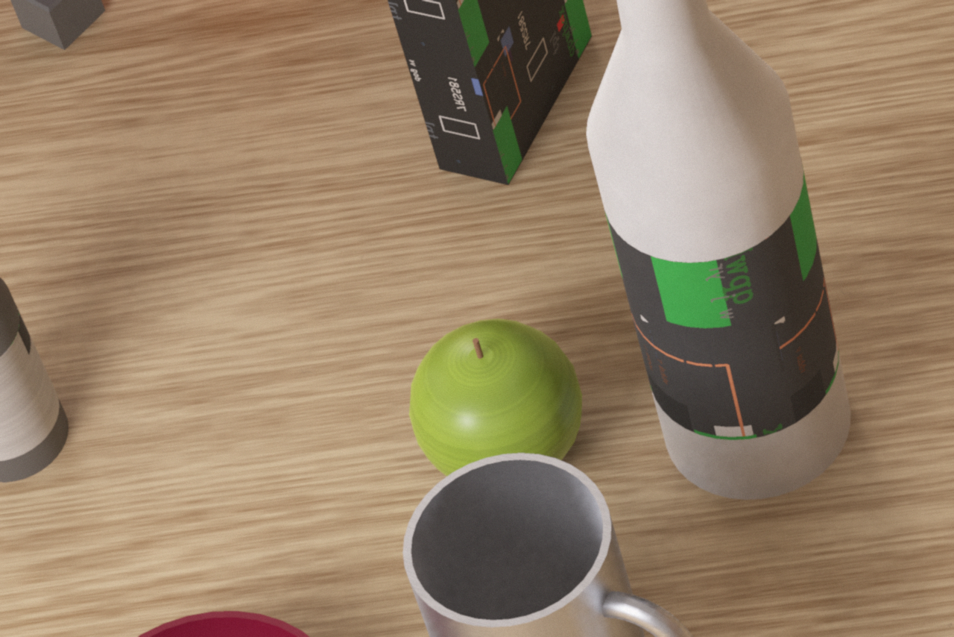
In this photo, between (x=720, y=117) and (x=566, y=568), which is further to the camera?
(x=566, y=568)

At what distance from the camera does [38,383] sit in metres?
1.581

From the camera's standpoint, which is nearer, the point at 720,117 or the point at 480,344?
the point at 720,117

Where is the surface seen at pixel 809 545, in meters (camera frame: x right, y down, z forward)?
(0.131, 0.089, 1.506)

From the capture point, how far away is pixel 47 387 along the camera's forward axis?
5.220 feet

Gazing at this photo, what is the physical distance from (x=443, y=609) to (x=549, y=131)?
1.143 ft

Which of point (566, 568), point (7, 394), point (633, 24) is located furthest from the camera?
point (7, 394)

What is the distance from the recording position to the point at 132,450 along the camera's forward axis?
160.3cm

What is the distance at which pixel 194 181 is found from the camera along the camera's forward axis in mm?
1692

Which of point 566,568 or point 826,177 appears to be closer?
point 566,568

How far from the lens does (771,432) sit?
1.493 meters

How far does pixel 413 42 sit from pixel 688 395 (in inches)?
8.55

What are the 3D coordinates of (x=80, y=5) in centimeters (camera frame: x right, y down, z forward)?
(-18.2, -14.3, 175.3)

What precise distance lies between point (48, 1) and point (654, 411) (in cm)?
37.0

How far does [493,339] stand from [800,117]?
0.206 metres

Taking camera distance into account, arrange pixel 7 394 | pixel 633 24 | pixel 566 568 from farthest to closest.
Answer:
pixel 7 394
pixel 566 568
pixel 633 24

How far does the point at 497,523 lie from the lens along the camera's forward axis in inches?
56.82

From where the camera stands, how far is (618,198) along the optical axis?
1402mm

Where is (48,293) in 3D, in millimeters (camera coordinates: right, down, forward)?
(-187, -11, 1667)

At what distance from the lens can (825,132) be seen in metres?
1.639

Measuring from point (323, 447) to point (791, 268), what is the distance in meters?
0.247

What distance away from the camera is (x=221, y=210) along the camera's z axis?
66.07 inches

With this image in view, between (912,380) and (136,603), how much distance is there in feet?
1.074
